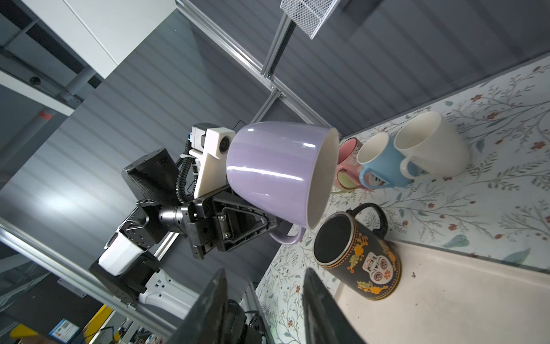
Range to the black skull mug at (364, 261) in meters? Tell me briefly.
=> The distance between the lens and the black skull mug at (364, 261) is 0.308 metres.
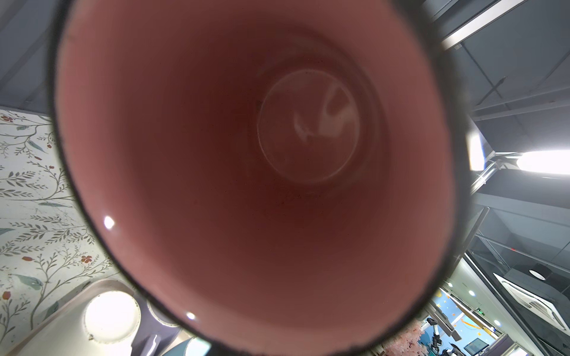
Range to the spot at pixel (248, 294) in meters? Tell me briefly.
=> The distance between the lens and the spot at pixel (248, 294) is 0.056 metres.
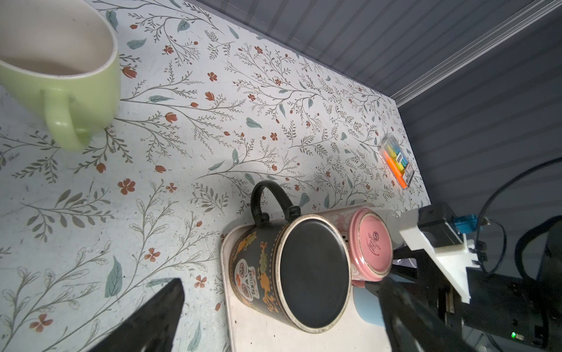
Range to the green mug at (76, 91) in meters? Tell me briefly.
=> The distance between the lens and the green mug at (76, 91) is 0.155 metres.
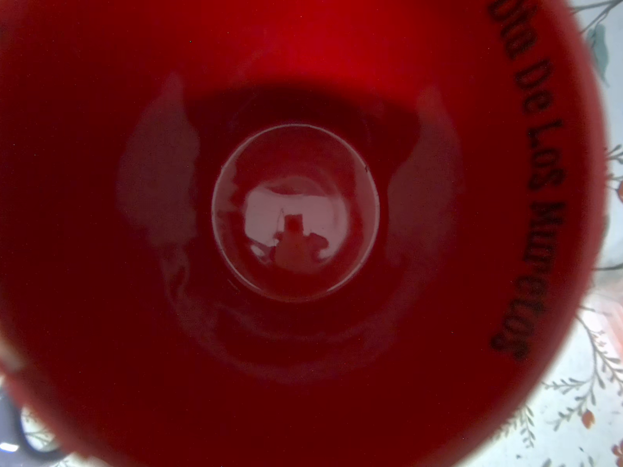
Range to the spot at pixel (306, 402) in meters? Tell me briefly.
=> The distance between the lens and the spot at pixel (306, 402) is 0.075 metres.
